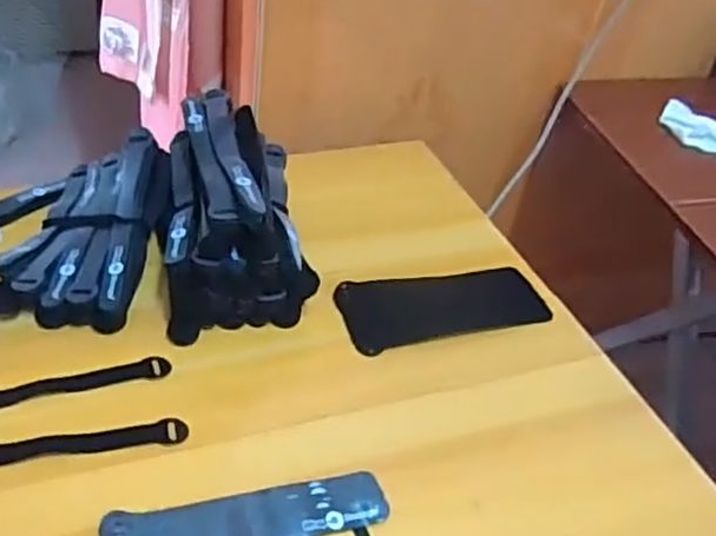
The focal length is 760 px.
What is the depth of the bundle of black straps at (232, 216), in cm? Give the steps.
Opposite edges: (221, 89), (237, 329)
True size ≈ 22.3 cm
Size in pixels = √((237 - 221)² + (329 - 89)²) = 241 px
Depth = focal length · true size / size in pixels = 760 · 22.3 / 241 = 70.3 cm
